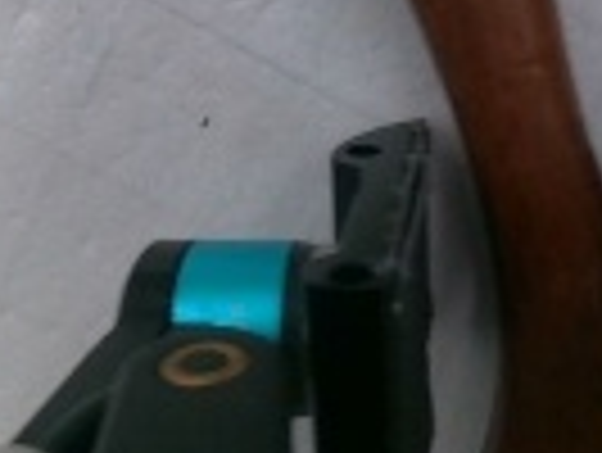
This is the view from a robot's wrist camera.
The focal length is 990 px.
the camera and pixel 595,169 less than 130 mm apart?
yes
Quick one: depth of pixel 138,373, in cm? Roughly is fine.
7
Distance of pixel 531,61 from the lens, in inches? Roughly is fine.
3
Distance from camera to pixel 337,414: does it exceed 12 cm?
no
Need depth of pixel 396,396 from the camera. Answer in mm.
67
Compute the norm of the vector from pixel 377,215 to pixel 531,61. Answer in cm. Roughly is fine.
2
